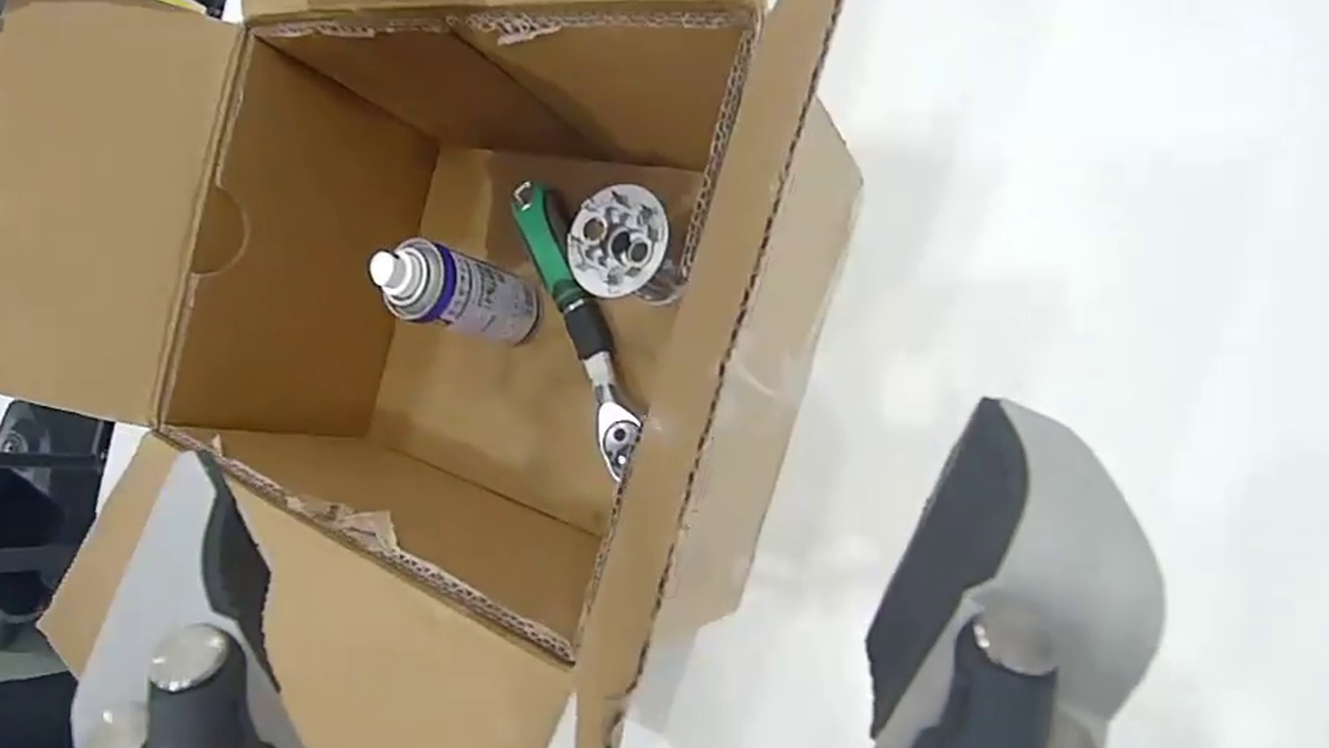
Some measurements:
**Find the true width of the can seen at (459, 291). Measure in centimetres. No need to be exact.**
Approximately 4 cm.

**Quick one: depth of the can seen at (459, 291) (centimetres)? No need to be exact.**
Approximately 40 cm.

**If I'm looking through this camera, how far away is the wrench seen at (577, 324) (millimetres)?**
Approximately 423 mm.

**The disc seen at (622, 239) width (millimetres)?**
Approximately 55 mm.

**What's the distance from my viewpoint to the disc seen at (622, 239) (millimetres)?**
Approximately 384 mm.

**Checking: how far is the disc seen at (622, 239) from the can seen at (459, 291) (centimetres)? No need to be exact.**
Approximately 9 cm.

